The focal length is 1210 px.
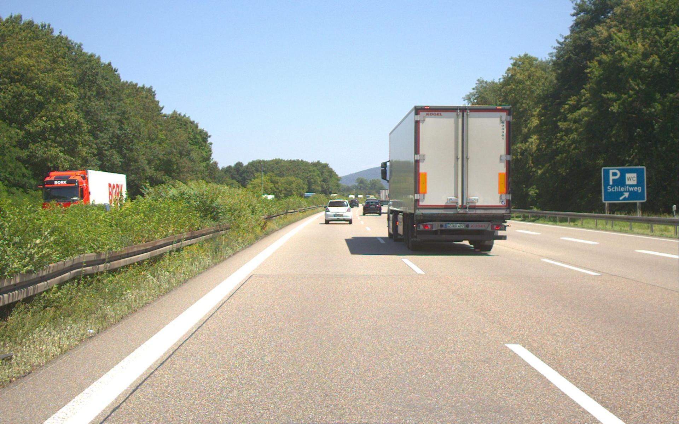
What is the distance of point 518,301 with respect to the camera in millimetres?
17932

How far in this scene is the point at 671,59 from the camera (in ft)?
262

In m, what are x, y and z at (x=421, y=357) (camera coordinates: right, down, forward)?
(0.80, 1.41, 11.52)

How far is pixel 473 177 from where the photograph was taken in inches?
1237

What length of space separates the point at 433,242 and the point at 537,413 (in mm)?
25666

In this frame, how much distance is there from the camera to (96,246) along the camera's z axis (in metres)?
15.6

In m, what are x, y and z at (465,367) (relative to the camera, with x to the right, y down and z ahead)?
(1.16, 1.44, 10.99)

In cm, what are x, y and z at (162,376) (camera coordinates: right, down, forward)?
(-148, 143, 1028)

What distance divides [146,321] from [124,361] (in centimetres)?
359

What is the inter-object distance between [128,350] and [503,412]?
474 centimetres

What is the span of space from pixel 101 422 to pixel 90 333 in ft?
16.3

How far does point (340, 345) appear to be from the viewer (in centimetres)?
1241

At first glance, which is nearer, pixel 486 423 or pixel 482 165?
pixel 486 423

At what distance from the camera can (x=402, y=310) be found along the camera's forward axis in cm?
1640

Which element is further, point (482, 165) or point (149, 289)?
point (482, 165)

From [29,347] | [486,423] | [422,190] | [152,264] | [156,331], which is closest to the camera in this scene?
[486,423]

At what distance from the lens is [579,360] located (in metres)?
11.4

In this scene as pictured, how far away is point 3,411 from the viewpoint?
8.57m

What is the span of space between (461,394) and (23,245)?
546cm

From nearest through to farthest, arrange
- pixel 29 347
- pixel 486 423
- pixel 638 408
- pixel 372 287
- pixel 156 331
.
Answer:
pixel 486 423, pixel 638 408, pixel 29 347, pixel 156 331, pixel 372 287

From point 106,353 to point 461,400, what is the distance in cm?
411

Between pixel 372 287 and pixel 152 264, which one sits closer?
pixel 372 287

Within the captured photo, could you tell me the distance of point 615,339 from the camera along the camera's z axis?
13.2m
